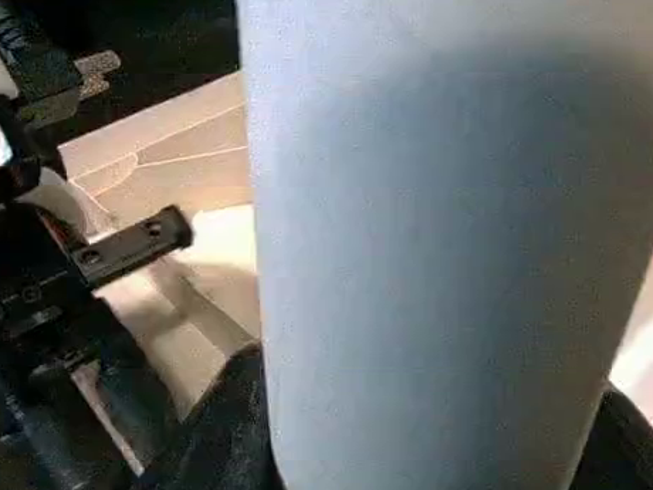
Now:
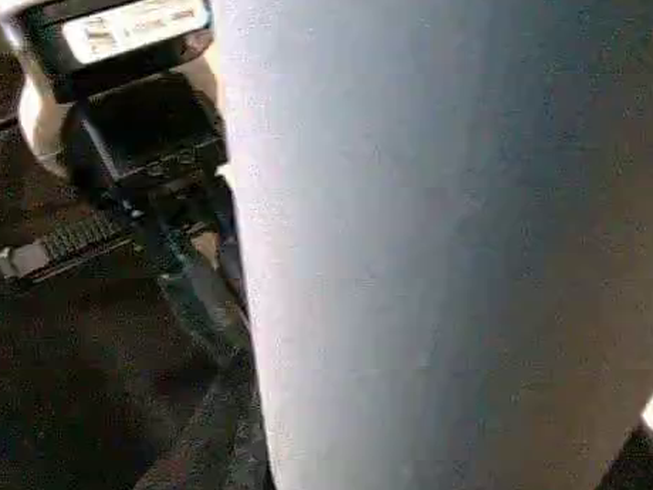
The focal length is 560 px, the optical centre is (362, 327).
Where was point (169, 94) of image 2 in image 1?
[12, 227]
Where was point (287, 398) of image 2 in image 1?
moved
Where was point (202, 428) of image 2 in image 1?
on the gripper
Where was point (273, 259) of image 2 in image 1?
moved
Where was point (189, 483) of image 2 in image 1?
on the gripper
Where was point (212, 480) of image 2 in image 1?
on the gripper
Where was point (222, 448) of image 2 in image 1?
on the gripper
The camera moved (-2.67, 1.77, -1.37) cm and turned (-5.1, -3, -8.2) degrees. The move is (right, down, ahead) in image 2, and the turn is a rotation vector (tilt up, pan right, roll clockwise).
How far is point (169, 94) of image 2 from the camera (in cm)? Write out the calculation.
Match in image 1: (12, 227)
Lens distortion: small
Without the rotation = (12, 227) rotated by (5.1, 3, 8.2) degrees = (65, 132)
Disparity in x = 65 - 169 = -104 px
Pixels from centre = 65 - 362 = -297 px
Depth = (focal length · move right - pixels from centre · move ahead) / disparity = (560 · (-2.67) - (-297) · (-1.37)) / (-104) = (-1495.2 - 406.89) / (-104) = -1902.09 / (-104) = 18.3 cm
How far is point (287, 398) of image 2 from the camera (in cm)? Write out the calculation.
Match in image 1: it moved, so can't triangulate
Depth ≈ 6.2 cm
